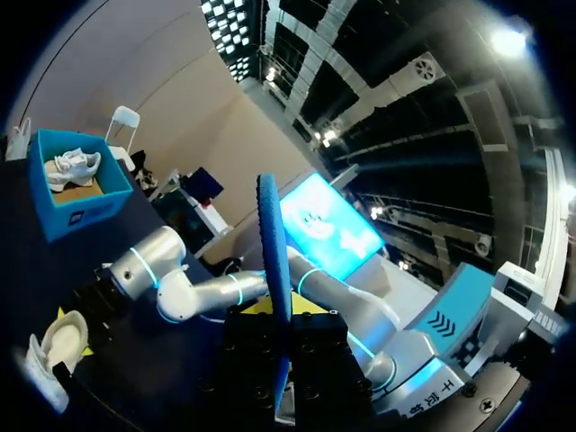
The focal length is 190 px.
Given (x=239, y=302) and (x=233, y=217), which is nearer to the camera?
(x=239, y=302)

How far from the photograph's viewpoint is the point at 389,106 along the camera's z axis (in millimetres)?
3785

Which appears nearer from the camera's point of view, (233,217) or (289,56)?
(233,217)

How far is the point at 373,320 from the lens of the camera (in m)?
0.266

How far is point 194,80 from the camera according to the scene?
1.648 metres

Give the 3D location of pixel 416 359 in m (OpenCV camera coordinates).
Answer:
(0.345, 0.370, 0.311)

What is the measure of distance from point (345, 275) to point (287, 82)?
7.040m

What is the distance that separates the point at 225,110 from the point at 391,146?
4764 millimetres

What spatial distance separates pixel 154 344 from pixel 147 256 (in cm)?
28.4

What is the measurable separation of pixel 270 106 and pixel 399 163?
5587 mm

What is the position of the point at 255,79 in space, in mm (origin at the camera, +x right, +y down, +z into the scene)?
(-1330, -6022, 6458)

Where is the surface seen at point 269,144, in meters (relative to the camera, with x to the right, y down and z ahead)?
(-0.201, -0.914, 2.165)

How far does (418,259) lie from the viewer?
6.451 meters

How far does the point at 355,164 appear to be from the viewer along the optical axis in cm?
666.6

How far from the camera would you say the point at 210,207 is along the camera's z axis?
1.826m

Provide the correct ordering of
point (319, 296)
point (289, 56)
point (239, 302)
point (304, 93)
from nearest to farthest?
1. point (319, 296)
2. point (239, 302)
3. point (289, 56)
4. point (304, 93)

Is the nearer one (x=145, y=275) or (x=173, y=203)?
(x=145, y=275)

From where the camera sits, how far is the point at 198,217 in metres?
1.643

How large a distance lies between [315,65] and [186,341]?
635.9 centimetres

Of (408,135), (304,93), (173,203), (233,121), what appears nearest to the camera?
(173,203)

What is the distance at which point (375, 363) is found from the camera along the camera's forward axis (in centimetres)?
29.5

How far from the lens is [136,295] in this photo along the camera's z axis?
0.277 metres

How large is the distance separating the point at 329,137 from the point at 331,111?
4.181 feet
